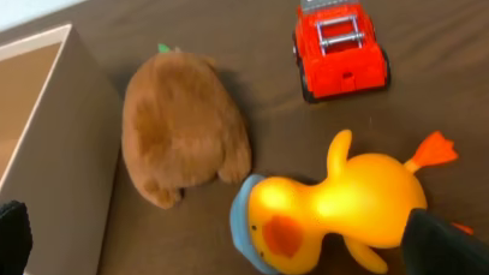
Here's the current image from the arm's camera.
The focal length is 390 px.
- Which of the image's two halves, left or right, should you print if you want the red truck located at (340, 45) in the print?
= right
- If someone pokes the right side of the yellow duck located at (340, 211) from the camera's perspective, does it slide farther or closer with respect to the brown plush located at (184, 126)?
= closer
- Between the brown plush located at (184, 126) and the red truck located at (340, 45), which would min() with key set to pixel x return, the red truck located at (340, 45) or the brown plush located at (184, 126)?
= the brown plush
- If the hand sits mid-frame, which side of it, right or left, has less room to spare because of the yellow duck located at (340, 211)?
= right
